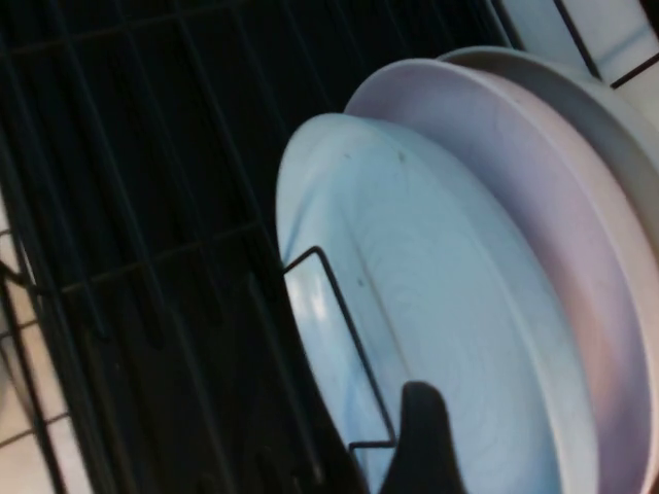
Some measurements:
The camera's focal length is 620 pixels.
[INFO] pixel <20, 396> depth (from camera): 319 mm.
[INFO] depth at pixel <449, 467>: 86 mm.
[INFO] pixel <75, 436> to pixel <20, 396> dist: 35 mm.
